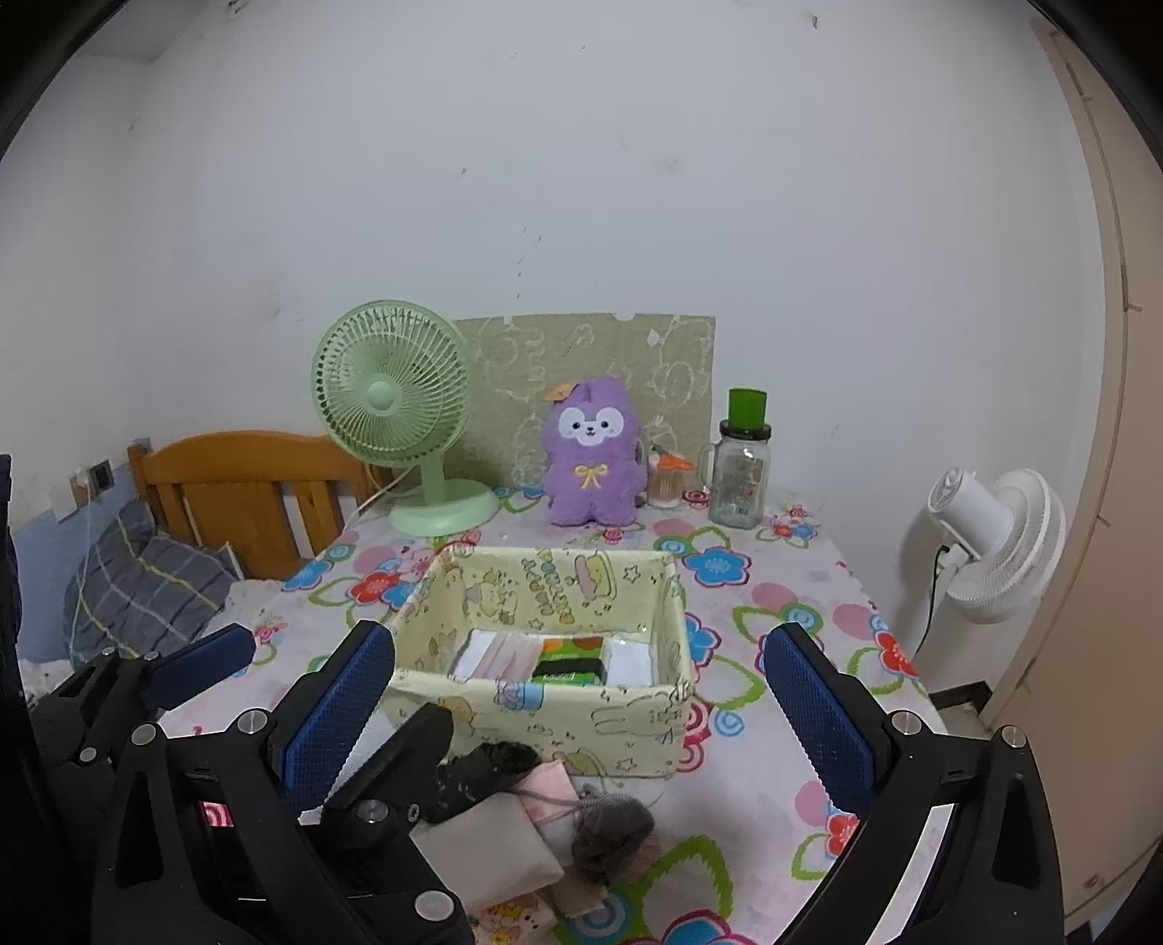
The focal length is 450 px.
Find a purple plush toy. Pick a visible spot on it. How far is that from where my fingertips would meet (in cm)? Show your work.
Where the fingertips would meet: pixel (581, 621), depth ≈ 12.9 cm
Purple plush toy: pixel (595, 477), depth ≈ 59.8 cm
Ahead = object depth - fingertip depth = 59.8 - 12.9 = 46.9 cm
Right of the fingertips ≈ 2.3 cm
Down from the fingertips ≈ -6.5 cm
Total distance = √(ahead² + right² + down²) = √(46.9² + 2.3² + (-6.5)²) = 47.4 cm
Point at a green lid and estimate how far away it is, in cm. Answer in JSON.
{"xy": [745, 405], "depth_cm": 53.9}
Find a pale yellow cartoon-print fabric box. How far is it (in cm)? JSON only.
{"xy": [554, 592], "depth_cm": 37.4}
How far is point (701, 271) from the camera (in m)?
0.595
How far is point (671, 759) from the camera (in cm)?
24.9
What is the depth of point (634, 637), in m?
0.382
